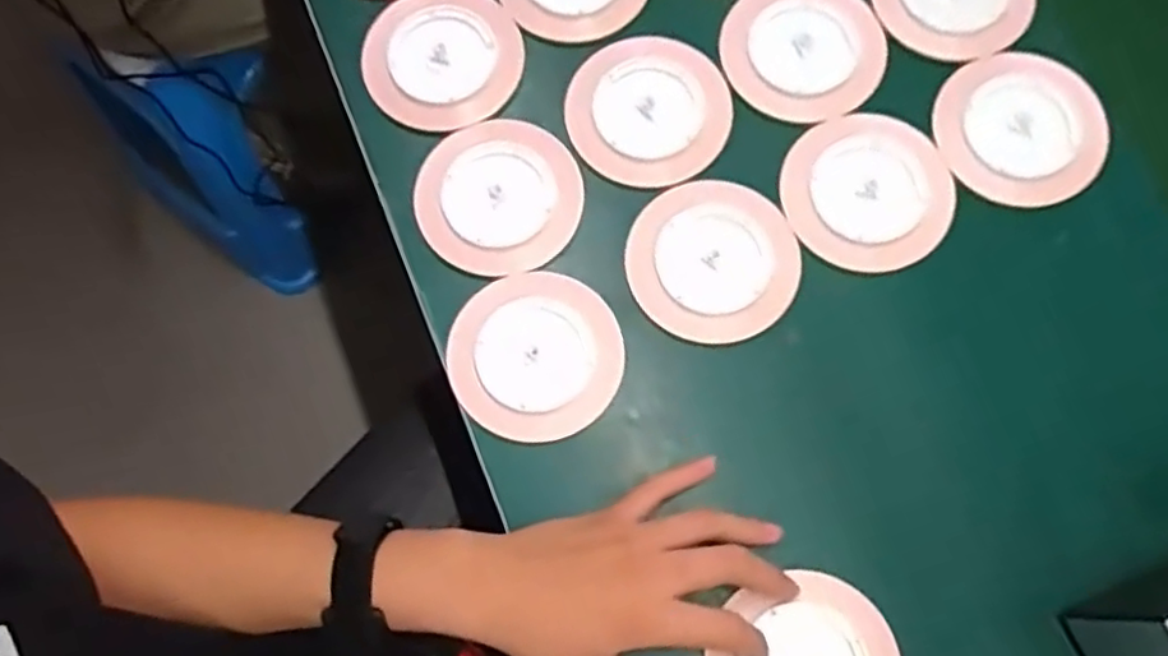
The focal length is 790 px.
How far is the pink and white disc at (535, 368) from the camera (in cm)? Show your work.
Opposite edges: (445, 358), (625, 358)
Physical size ≈ 10.5 cm
Size in pixels = 625 - 445 = 180 px
Depth = focal length × physical size / size in pixels = 790 × 10.5 / 180 = 46.1 cm
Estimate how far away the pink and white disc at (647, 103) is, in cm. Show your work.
Opposite edges: (563, 113), (733, 113)
Physical size ≈ 10.6 cm
Size in pixels = 733 - 563 = 170 px
Depth = focal length × physical size / size in pixels = 790 × 10.6 / 170 = 49.3 cm
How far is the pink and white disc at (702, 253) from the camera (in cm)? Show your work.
Opposite edges: (624, 265), (802, 265)
Physical size ≈ 10.6 cm
Size in pixels = 802 - 624 = 178 px
Depth = focal length × physical size / size in pixels = 790 × 10.6 / 178 = 47.0 cm
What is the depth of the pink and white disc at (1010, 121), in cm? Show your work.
Opposite edges: (932, 131), (1109, 131)
Physical size ≈ 10.8 cm
Size in pixels = 1109 - 932 = 177 px
Depth = focal length × physical size / size in pixels = 790 × 10.8 / 177 = 48.2 cm
